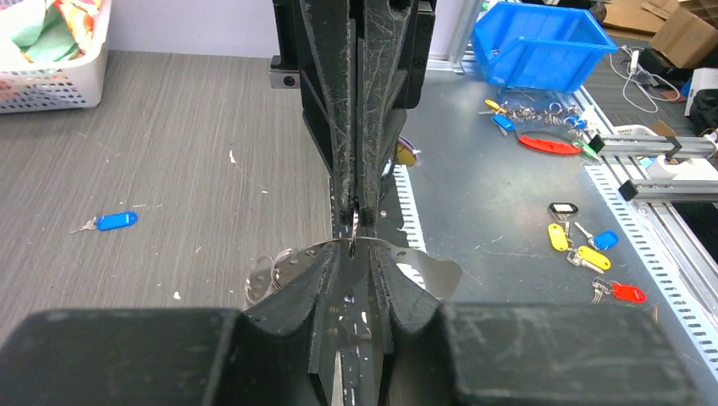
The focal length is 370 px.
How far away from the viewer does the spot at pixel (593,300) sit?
roughly 49.5cm
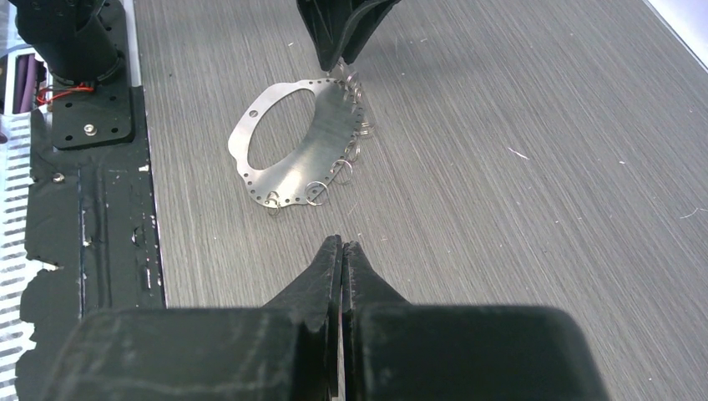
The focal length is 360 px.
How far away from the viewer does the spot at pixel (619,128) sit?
roughly 42.7cm
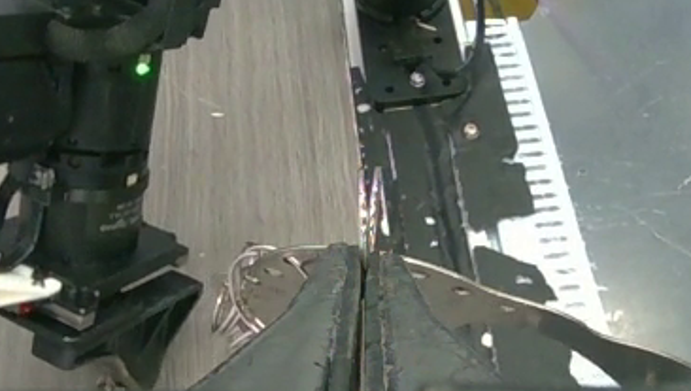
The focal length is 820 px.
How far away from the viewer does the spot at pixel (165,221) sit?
roughly 53.5cm
